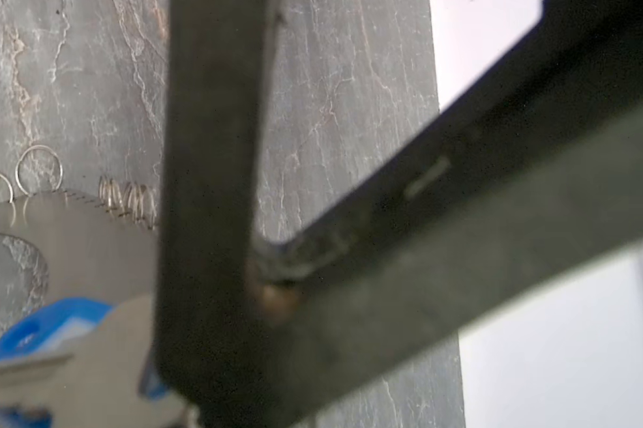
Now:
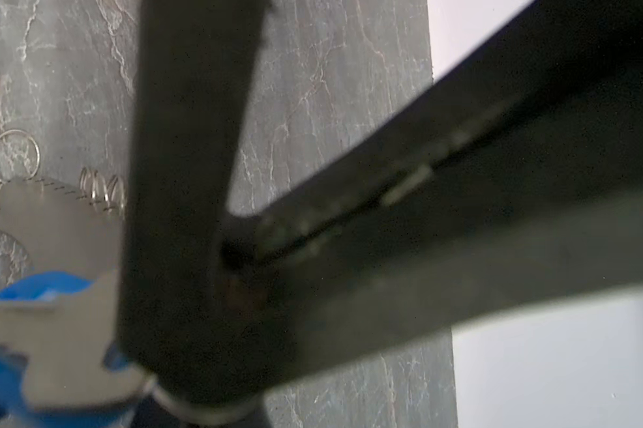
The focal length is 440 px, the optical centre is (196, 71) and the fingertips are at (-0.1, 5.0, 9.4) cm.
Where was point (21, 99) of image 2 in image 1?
[50, 119]
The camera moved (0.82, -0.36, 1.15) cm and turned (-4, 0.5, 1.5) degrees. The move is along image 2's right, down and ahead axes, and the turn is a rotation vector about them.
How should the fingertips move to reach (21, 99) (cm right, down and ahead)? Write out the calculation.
Same point in image 1: (50, 119)
Lens distortion: small
Corrected for the turn = (50, 119) rotated by (4, -0.5, -1.5) degrees = (47, 92)
Disparity in x = 47 - 21 = 26 px
Pixels from centre = 47 - 196 = -149 px
Depth = (focal length * move right - pixels from centre * move ahead) / disparity = (440 * 0.82 - (-149) * 1.15) / 26 = (360.8 - (-171.35)) / 26 = 532.15 / 26 = 20.5 cm
Right of the camera = (x - centre x) * depth / focal length = (21 - 196) * 20.5 / 440 = -8.2 cm
Down from the camera = (y - centre y) * depth / focal length = (99 - 71) * 20.5 / 440 = 1.3 cm
From the fingertips = (right, down, depth) - fingertips = (-8.2, 1.3, 20.5) - (-0.1, 5.0, 9.4) = (-8.1, -3.7, 11.1) cm
Is that point where the fingertips would close? no
